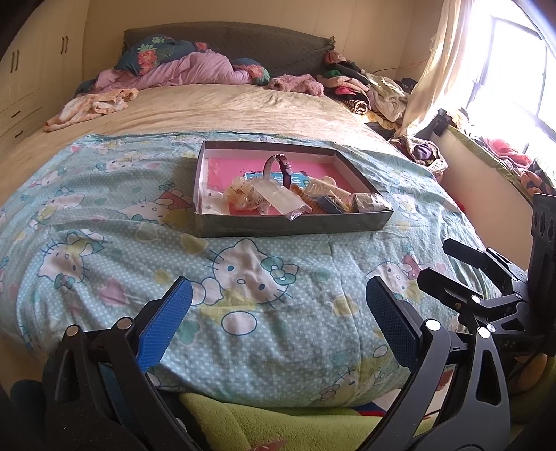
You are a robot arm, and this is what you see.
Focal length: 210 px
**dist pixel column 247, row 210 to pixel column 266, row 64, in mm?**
Approximately 1959 mm

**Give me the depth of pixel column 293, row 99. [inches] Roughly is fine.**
Approximately 43 in

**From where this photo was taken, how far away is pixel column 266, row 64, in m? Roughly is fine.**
Approximately 1.60 m

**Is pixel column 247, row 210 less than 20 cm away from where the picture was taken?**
No

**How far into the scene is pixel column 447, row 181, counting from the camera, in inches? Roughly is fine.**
Approximately 55 in

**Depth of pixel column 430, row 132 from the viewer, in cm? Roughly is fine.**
Approximately 154 cm

